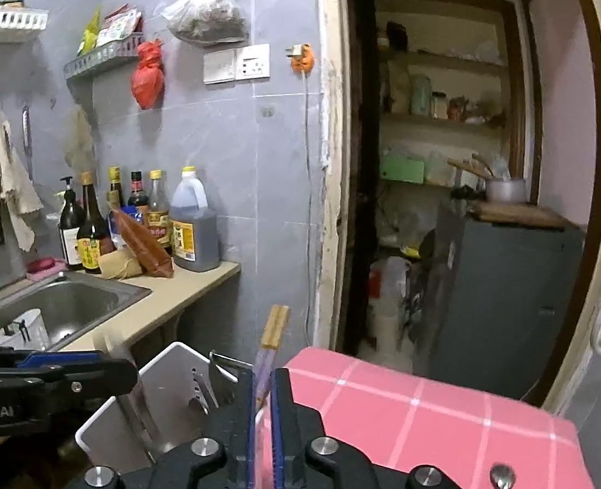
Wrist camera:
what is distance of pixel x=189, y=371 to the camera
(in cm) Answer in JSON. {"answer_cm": 23.6}
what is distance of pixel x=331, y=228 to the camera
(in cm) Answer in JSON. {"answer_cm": 77.9}
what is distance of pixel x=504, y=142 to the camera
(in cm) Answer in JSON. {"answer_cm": 165.6}
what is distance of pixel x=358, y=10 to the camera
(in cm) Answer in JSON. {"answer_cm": 130.8}
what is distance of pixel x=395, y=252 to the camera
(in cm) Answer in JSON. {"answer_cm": 192.0}
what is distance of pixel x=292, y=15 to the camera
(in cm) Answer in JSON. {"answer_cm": 65.5}
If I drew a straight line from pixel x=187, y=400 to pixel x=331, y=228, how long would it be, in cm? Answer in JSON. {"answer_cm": 58.7}
